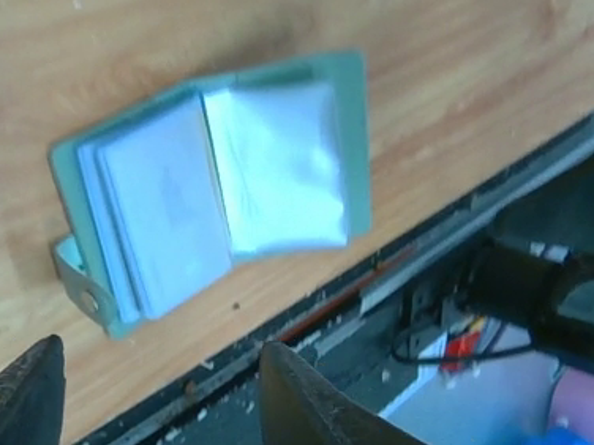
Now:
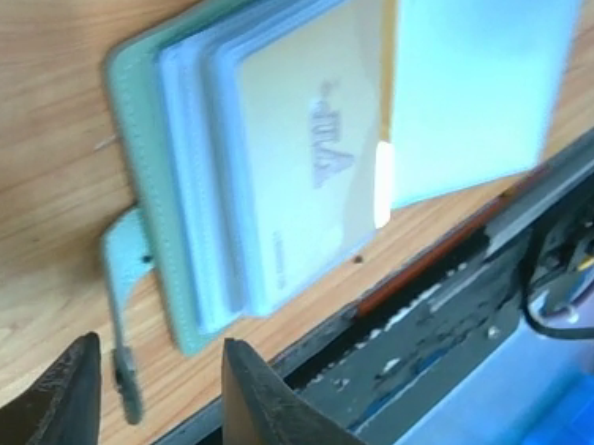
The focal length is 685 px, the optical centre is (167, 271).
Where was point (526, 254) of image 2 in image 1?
[402, 313]
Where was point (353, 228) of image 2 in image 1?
[213, 260]
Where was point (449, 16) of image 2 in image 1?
[249, 131]
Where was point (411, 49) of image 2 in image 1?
[232, 151]
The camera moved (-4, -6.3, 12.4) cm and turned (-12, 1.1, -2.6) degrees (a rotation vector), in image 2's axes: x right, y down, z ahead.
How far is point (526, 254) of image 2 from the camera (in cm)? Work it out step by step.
Match in image 1: (402, 313)
Lens distortion: small
Without the rotation = (402, 313) rotated by (12, -1.1, 2.6) degrees = (390, 179)
Parallax in x = 390 - 526 = -136 px
Pixels from centre = 390 - 167 = 223 px
Depth = (focal length × move right - pixels from centre × move ahead) / parallax = (685 × (-4) - 223 × 12.4) / (-136) = (-2740 - 2765.2) / (-136) = -5505.2 / (-136) = 40.5 cm
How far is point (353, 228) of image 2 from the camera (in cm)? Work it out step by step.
Match in image 1: (213, 260)
Lens distortion: small
Without the rotation = (213, 260) rotated by (12, -1.1, 2.6) degrees = (205, 116)
Parallax in x = 205 - 353 = -148 px
Pixels from centre = 205 - 167 = 38 px
Depth = (focal length × move right - pixels from centre × move ahead) / parallax = (685 × (-4) - 38 × 12.4) / (-148) = (-2740 - 471.2) / (-148) = -3211.2 / (-148) = 21.7 cm
